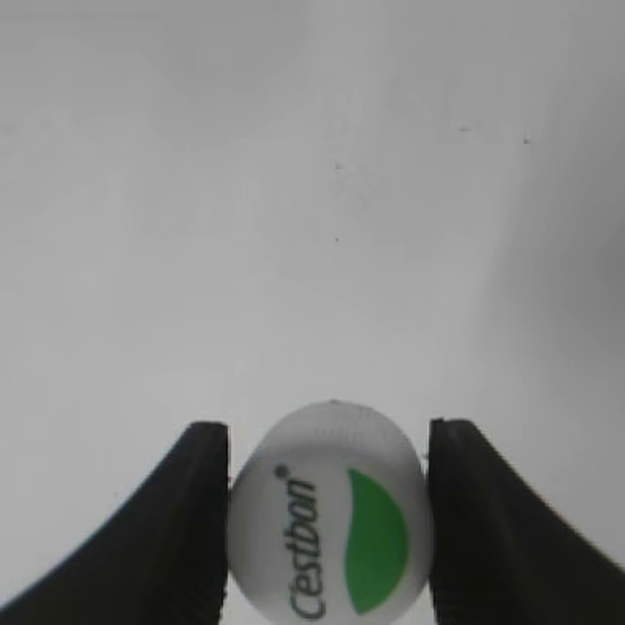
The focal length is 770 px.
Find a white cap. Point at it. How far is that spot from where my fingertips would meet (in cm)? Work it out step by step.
Where the fingertips would meet: pixel (331, 480), depth ≈ 12.1 cm
White cap: pixel (328, 519), depth ≈ 10.4 cm
Ahead = object depth - fingertip depth = 10.4 - 12.1 = -1.7 cm
Right of the fingertips ≈ 0.0 cm
Down from the fingertips ≈ 0.2 cm
Straight-line distance = √(ahead² + right² + down²) = √((-1.7)² + 0.0² + 0.2²) = 1.7 cm
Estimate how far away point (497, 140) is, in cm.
16.1
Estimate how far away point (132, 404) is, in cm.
18.0
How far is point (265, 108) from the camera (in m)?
0.162
